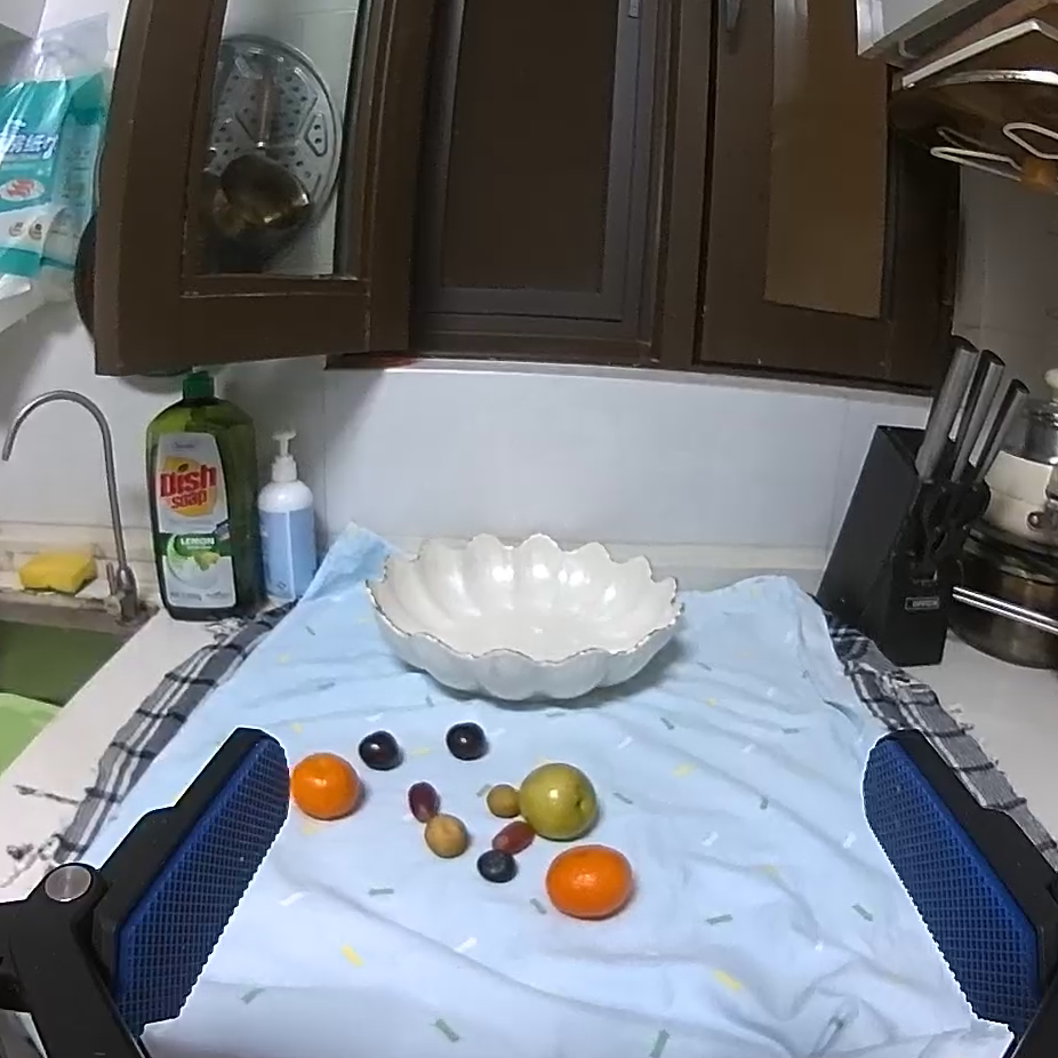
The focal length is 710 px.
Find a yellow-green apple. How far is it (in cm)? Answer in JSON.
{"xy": [559, 800], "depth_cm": 40.2}
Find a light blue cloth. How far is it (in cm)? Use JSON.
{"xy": [567, 994], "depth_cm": 29.0}
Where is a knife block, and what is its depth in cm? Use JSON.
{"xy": [908, 537], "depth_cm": 63.1}
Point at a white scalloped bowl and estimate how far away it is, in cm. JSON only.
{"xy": [527, 611], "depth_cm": 72.4}
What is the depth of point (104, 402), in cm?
68.9
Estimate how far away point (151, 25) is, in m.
0.37
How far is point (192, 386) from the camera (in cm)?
62.2
